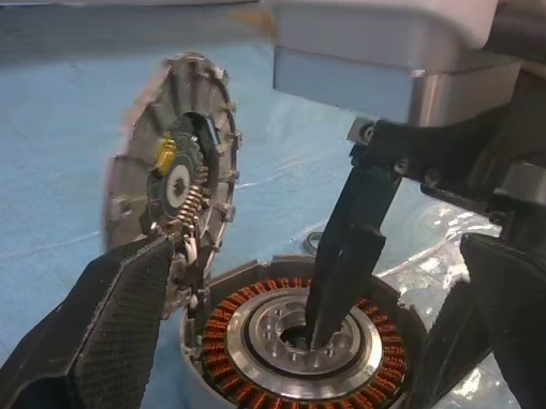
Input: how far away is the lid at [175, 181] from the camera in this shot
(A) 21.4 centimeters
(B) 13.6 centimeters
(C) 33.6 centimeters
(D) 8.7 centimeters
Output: B
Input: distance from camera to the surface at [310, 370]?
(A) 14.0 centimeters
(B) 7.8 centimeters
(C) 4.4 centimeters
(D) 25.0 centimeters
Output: A
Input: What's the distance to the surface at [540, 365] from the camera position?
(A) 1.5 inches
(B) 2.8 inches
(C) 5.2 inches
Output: B
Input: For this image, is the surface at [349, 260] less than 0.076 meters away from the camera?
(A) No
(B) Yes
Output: A
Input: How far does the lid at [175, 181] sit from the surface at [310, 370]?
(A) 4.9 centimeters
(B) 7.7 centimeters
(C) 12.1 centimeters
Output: B
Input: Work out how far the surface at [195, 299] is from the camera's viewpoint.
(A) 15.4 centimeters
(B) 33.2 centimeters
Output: A
